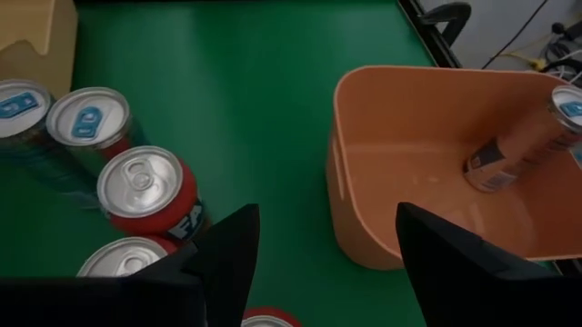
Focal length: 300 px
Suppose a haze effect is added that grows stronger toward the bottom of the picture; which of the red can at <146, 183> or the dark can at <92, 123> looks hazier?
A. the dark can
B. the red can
B. the red can
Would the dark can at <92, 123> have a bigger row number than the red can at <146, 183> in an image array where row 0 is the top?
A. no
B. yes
A. no
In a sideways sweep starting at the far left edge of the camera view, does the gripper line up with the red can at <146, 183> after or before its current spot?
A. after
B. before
B. before
